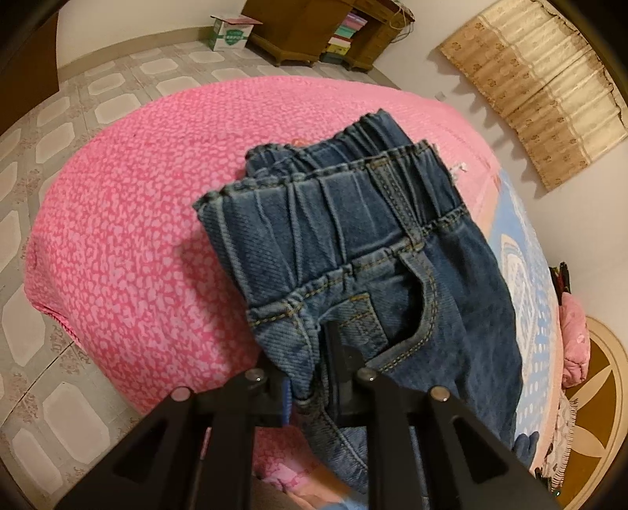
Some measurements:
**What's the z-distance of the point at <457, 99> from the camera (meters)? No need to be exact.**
approx. 1.38 m

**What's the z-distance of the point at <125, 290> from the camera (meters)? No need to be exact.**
approx. 0.11 m

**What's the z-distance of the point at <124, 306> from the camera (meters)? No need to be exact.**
approx. 0.11 m

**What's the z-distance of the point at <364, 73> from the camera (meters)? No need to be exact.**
approx. 1.67 m

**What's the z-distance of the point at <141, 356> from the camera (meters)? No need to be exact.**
approx. 0.11 m

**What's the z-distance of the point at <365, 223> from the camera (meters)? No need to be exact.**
approx. 0.13 m

